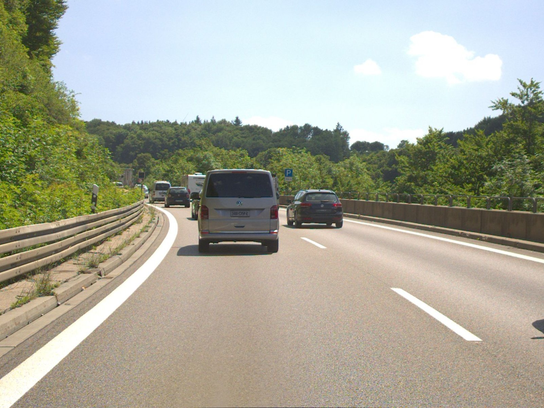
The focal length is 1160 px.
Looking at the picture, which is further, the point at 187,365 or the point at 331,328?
the point at 331,328

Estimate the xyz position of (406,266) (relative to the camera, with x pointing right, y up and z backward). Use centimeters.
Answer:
(259, -119, -2250)

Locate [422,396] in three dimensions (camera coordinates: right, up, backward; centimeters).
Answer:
(110, -140, -853)

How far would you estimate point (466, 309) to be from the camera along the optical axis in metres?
14.5

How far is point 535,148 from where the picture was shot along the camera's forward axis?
2378 inches

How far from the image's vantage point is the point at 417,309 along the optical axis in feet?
48.0

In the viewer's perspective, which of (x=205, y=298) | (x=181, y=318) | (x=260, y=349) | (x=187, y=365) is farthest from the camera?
(x=205, y=298)

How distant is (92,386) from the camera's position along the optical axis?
8.83 metres

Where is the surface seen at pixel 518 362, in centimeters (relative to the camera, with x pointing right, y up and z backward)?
(217, -138, -1022)

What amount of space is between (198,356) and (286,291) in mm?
6521

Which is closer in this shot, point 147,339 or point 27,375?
point 27,375

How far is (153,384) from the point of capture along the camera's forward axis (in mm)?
9064

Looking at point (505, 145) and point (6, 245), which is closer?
point (6, 245)

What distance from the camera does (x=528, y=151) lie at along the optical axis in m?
53.9

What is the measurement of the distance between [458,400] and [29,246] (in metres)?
9.25

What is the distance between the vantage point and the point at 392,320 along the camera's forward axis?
13.4 m

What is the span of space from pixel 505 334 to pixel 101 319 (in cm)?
456

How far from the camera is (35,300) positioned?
45.7ft

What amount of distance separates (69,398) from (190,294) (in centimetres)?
810

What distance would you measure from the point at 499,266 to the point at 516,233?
36.0 ft

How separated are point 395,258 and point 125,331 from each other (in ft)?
43.5

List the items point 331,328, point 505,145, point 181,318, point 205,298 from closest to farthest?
point 331,328 → point 181,318 → point 205,298 → point 505,145

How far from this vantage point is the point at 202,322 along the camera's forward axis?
13.1 meters
